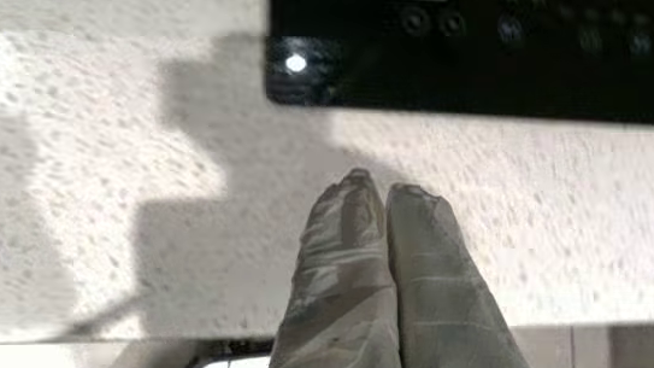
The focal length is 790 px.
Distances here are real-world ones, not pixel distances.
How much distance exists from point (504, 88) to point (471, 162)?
0.126ft

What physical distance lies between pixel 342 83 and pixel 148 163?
9.3 cm

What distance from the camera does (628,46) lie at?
401 mm

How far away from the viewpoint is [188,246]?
0.33m

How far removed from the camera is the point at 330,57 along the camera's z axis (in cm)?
35.9

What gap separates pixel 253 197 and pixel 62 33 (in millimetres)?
105

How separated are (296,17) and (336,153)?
63 millimetres

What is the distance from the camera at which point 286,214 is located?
0.34 metres

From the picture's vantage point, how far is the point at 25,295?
308 mm

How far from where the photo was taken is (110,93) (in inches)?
13.09

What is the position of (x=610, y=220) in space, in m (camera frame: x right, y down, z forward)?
(0.137, 0.018, 0.388)

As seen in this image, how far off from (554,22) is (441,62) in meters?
0.06

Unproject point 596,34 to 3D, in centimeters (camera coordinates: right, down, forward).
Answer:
(13.1, -7.3, 39.7)

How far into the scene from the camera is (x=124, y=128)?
0.33 metres

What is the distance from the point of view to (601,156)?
39.4 cm

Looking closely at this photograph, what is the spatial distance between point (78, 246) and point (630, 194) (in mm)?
263

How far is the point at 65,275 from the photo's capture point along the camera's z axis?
0.31 metres

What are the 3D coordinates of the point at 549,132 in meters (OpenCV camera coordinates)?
(0.107, -0.025, 0.388)
